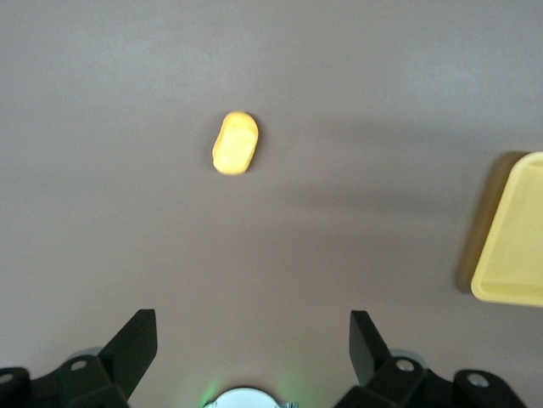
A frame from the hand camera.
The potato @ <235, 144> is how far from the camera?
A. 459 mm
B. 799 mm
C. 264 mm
A. 459 mm
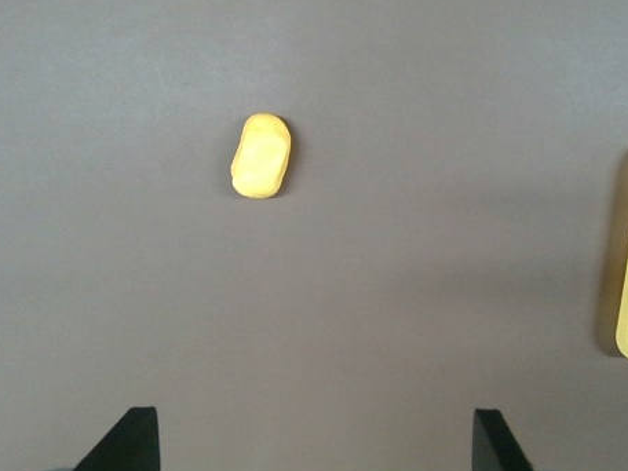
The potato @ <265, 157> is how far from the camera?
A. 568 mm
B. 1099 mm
A. 568 mm
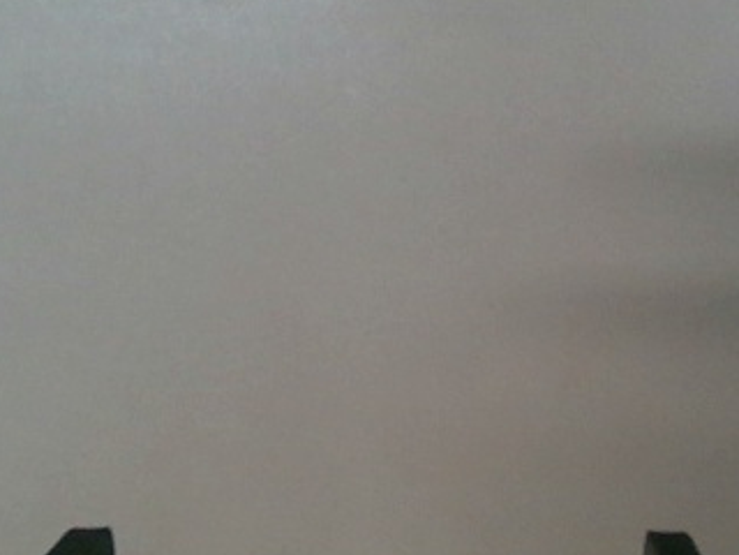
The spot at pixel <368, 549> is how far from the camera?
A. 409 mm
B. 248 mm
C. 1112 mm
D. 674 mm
D. 674 mm
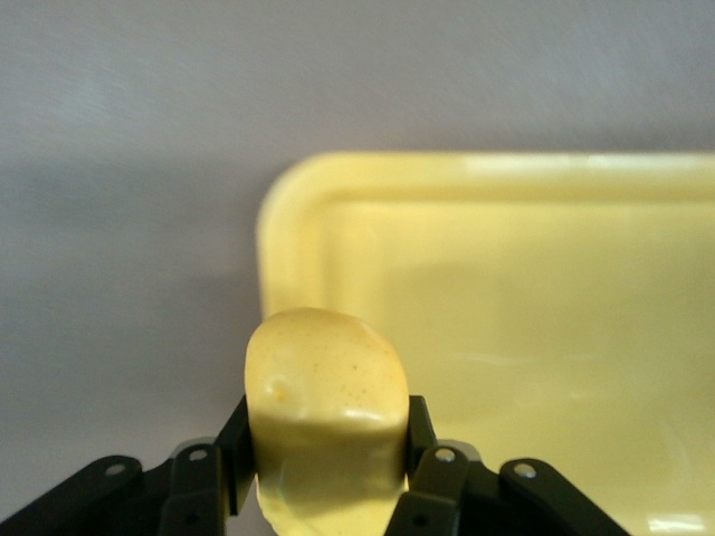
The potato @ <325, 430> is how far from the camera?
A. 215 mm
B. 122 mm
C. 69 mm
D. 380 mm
B. 122 mm
